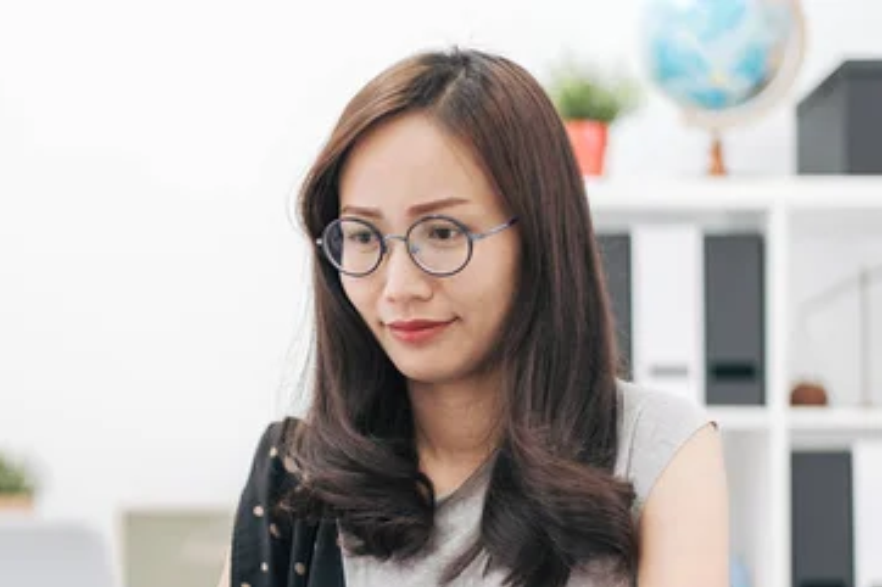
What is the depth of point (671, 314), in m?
2.996
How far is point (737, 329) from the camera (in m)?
3.000
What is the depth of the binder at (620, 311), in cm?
300.4
